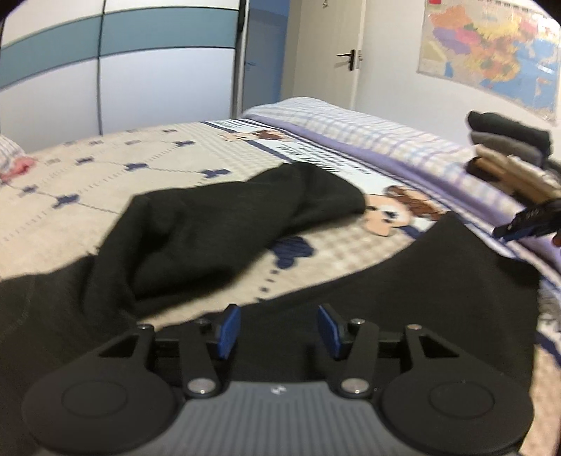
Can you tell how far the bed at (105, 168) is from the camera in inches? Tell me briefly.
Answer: It's 20.2 inches away.
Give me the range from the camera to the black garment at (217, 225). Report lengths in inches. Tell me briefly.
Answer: Roughly 10.0 inches from the viewpoint.
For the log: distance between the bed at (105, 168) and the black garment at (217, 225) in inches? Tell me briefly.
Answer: Looks like 18.5 inches.
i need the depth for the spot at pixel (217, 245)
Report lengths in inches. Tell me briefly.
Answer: It's 9.1 inches away.
